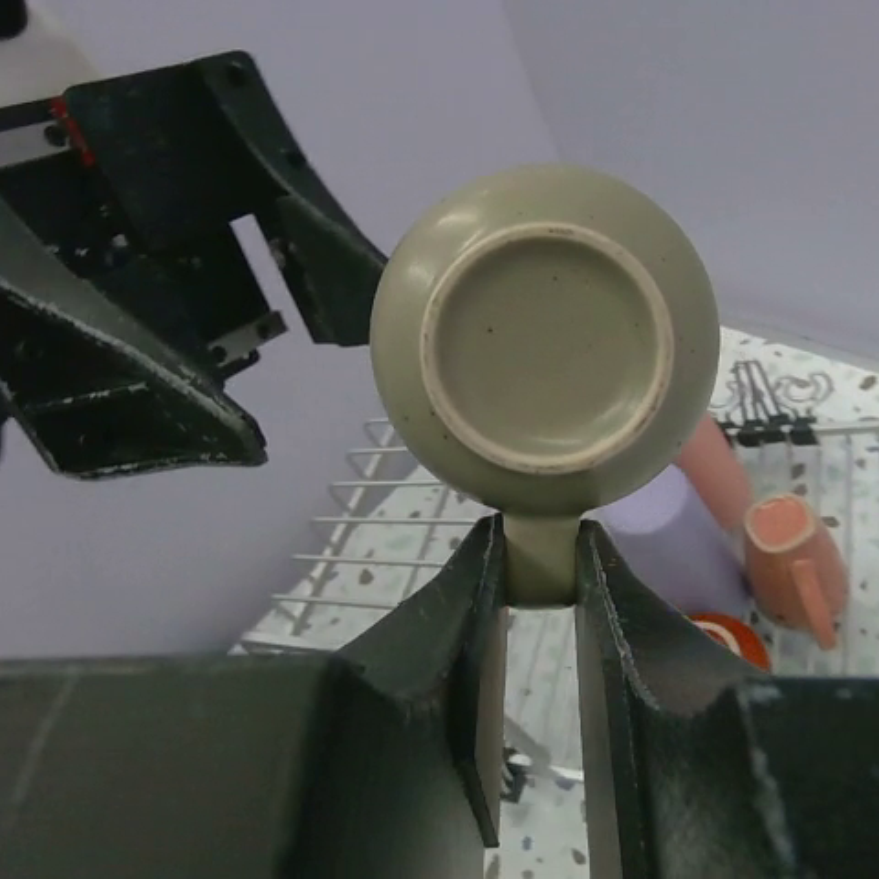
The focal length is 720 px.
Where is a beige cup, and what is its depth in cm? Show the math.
Location: (544, 315)
Endpoints: (449, 196), (642, 483)
Apparent size = sqrt((642 - 449)**2 + (483 - 196)**2) = 346 px
Actual size ~ 5.7 cm
Depth = focal length * actual size / apparent size = 720 * 5.7 / 346 = 11.9 cm
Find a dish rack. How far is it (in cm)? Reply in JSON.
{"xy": [870, 475], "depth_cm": 61.5}
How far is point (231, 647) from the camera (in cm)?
82.9
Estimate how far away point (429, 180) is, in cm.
77.1
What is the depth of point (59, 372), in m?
0.20
